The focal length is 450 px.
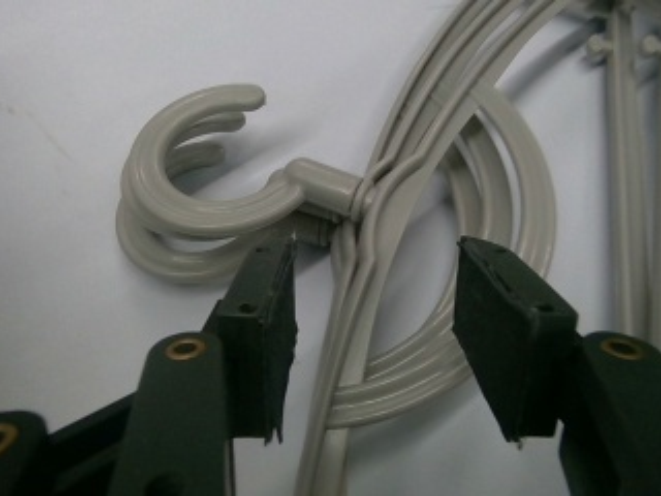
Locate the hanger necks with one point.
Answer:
(362, 257)

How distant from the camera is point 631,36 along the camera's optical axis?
0.641ft

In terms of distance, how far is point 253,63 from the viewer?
20.8cm

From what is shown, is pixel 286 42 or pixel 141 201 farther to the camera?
pixel 286 42

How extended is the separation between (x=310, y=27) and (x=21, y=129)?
0.140 m

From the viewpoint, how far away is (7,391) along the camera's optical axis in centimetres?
14.9

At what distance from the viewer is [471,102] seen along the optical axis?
16.2 cm

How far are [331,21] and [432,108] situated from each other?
0.085m

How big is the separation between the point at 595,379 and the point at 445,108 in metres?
0.123

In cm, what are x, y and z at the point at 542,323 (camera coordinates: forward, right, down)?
(6.8, 3.2, 1.2)

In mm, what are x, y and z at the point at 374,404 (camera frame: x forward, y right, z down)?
(131, 13, 46)

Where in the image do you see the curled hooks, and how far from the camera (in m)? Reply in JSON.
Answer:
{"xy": [189, 218], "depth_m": 0.145}

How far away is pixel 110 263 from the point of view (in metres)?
0.167

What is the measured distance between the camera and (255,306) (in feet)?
0.260

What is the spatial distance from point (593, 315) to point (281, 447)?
11.2 cm

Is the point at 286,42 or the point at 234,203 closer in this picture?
the point at 234,203

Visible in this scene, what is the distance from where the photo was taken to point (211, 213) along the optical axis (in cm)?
14.5

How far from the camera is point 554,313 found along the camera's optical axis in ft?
0.225
